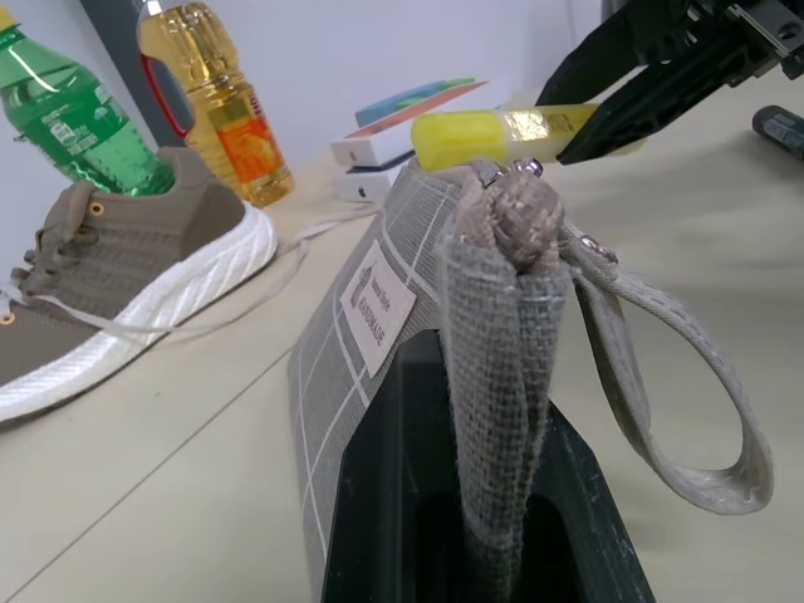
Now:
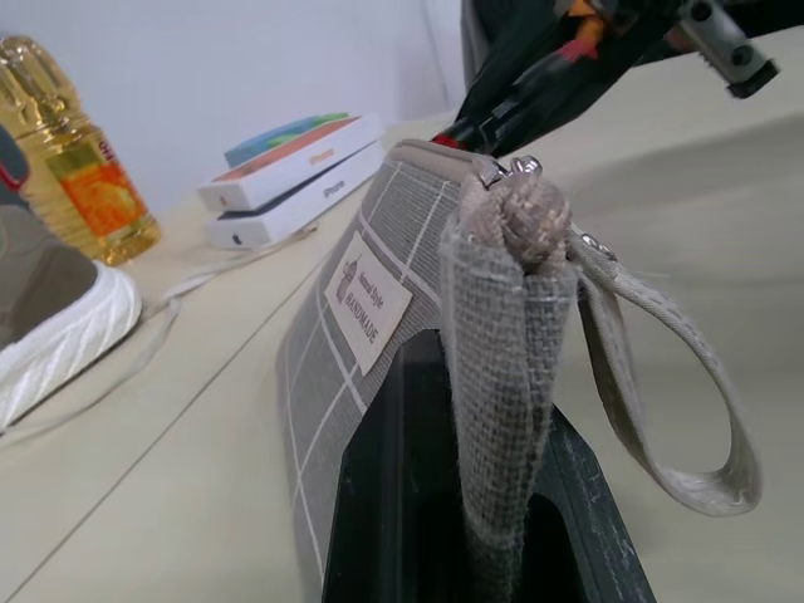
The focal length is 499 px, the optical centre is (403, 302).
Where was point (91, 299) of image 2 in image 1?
[239, 232]
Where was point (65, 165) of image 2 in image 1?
[222, 117]
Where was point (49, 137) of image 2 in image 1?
[212, 92]
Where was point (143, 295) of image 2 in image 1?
[279, 234]
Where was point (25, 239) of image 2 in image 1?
[194, 176]
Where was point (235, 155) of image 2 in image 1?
[365, 115]
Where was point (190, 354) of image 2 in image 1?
[316, 286]
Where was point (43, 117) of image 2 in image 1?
[209, 74]
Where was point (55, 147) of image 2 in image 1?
[216, 101]
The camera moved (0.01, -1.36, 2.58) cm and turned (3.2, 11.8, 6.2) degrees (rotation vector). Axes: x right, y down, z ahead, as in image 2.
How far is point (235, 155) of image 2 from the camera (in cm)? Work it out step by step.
Match in image 1: (365, 115)
Lens distortion: small
With the camera's turn undone = (365, 115) rotated by (-3.2, -11.8, -6.2) degrees = (241, 150)
Shift in x = 241 - 235 = 6 px, too small to triangulate
Depth by eye ≈ 63.1 cm
